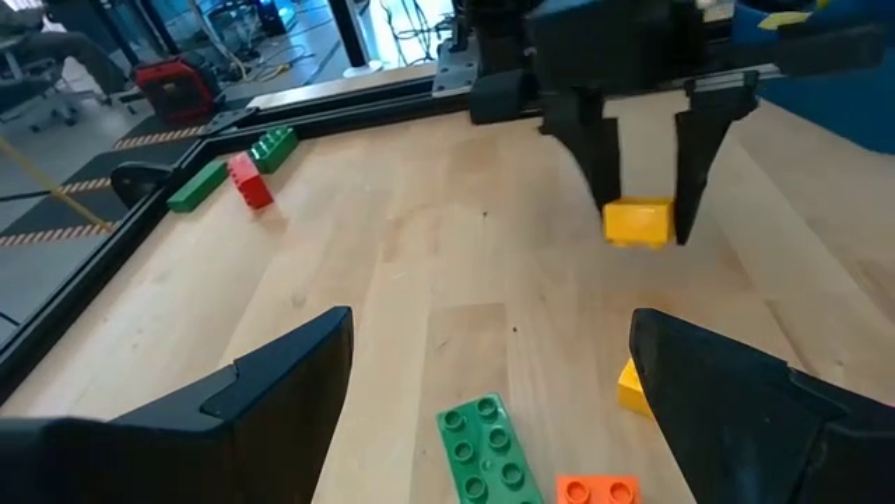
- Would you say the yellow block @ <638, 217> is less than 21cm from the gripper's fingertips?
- Yes
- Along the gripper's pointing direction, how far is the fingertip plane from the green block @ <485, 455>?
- 0.056m
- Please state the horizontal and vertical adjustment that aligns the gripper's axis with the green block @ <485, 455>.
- Right: 0.005m, then down: 0.091m
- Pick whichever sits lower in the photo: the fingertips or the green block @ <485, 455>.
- The green block @ <485, 455>
